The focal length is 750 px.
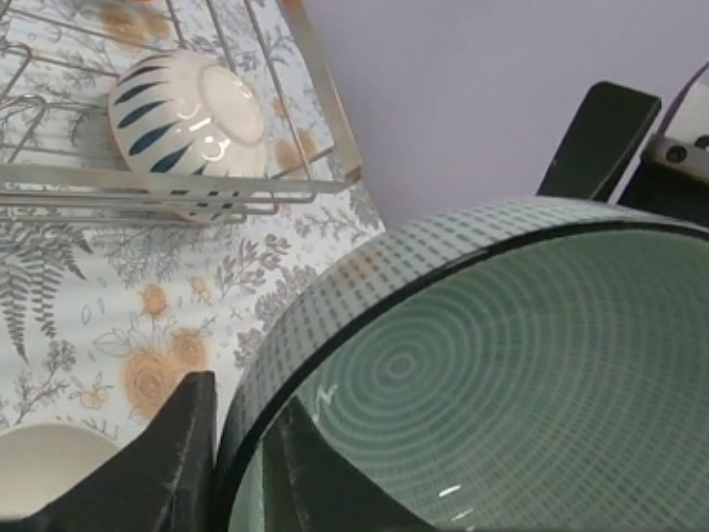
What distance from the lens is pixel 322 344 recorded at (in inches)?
4.25

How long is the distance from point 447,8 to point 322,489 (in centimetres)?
68.1

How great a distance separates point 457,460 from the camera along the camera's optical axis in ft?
0.582

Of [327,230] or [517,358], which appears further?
[327,230]

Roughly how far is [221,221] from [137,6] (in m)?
0.176

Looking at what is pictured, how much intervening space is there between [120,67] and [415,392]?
410 millimetres

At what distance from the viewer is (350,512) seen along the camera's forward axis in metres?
0.081

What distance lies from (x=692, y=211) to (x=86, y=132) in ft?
1.130

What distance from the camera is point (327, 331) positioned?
11.0 cm

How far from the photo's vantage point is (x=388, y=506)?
8.4cm

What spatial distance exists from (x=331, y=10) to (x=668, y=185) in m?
0.558

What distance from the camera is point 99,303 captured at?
16.18 inches

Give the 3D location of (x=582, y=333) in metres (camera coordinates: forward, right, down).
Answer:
(0.170, 0.049, 0.015)

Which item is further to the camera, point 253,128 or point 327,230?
point 327,230

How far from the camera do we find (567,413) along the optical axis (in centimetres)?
17.7

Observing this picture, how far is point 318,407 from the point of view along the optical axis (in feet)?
0.526

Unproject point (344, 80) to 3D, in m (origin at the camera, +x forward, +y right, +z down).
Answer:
(0.763, -0.012, -0.185)

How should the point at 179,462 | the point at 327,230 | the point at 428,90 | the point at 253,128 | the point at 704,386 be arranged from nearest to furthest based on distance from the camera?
the point at 179,462 < the point at 704,386 < the point at 253,128 < the point at 327,230 < the point at 428,90

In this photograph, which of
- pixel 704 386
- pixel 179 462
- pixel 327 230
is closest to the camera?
pixel 179 462

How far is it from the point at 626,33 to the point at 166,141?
1.391 feet

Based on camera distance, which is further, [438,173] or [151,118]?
[438,173]

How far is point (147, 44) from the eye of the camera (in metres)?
0.540

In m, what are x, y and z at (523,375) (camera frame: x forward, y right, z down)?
(0.177, 0.038, 0.025)
